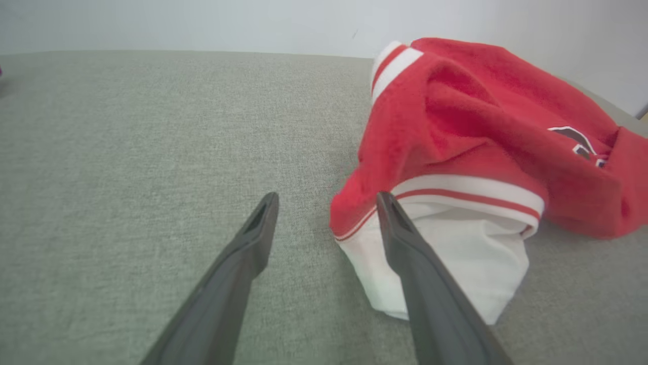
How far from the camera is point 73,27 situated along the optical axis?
1.264 ft

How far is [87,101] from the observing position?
199 mm

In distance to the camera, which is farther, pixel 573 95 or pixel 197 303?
pixel 573 95

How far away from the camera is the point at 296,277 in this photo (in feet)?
0.423

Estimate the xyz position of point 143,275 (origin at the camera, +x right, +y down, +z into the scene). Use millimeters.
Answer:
(-89, 41, 119)

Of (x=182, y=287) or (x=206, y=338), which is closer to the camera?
(x=206, y=338)

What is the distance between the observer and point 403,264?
0.264ft

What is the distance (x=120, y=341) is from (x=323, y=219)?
0.370ft

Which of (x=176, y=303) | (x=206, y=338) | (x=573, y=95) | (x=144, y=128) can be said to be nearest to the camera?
(x=206, y=338)

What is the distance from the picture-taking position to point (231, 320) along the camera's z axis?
66mm

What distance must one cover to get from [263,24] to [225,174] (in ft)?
1.387

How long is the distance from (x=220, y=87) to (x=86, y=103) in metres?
0.110

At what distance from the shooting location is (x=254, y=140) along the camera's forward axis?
187mm

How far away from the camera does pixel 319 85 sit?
0.863 feet

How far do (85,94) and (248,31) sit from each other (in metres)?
0.337

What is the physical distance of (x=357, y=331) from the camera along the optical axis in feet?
0.388

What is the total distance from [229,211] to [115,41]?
1.639ft

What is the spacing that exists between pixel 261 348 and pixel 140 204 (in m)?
0.107

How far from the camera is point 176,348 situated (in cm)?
5.2

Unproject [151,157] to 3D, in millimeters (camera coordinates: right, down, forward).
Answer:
(-117, -25, 164)

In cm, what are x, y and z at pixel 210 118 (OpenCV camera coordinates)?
(-9.2, -6.1, 19.9)

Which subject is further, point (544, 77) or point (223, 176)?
point (544, 77)

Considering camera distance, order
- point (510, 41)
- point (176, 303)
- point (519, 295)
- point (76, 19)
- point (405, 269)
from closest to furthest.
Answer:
point (405, 269) < point (176, 303) < point (519, 295) < point (76, 19) < point (510, 41)
